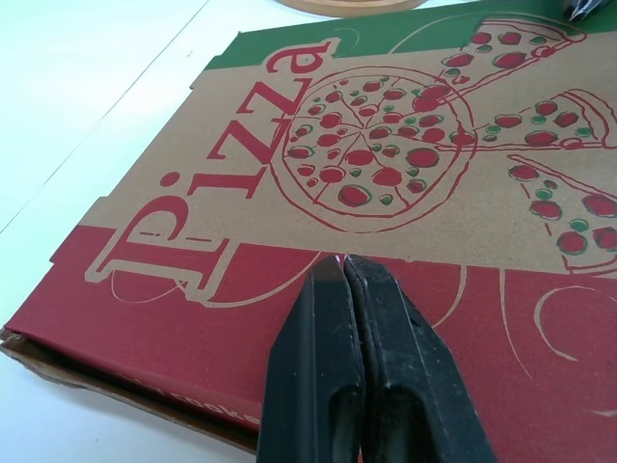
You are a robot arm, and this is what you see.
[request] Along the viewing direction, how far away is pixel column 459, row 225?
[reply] Approx. 112mm.
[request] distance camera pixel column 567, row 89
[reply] Approx. 137mm.
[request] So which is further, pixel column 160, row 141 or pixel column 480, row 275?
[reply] Pixel column 160, row 141.
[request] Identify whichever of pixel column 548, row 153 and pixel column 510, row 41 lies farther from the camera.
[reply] Pixel column 510, row 41.
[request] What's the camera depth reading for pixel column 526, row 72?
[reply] Approx. 149mm.
